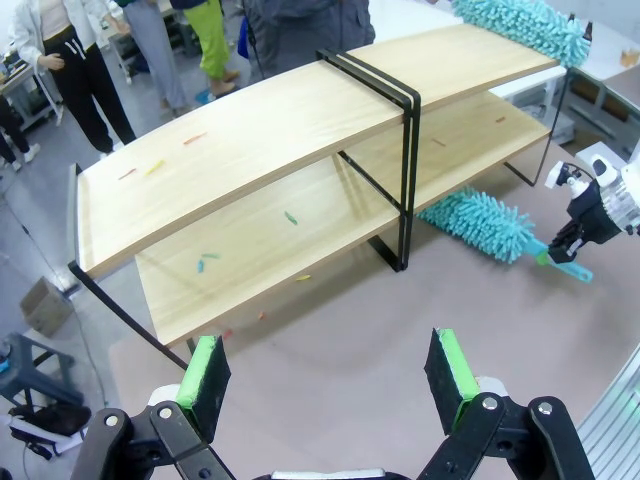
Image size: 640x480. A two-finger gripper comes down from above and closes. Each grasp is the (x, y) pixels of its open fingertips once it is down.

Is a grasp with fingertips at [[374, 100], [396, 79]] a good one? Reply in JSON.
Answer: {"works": true}

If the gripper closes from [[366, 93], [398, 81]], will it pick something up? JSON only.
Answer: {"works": true}

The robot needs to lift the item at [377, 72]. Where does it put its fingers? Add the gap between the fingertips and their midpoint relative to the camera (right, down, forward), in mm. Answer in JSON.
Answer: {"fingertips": [[346, 88], [391, 71]], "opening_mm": 77, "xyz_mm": [67, -222, 448]}

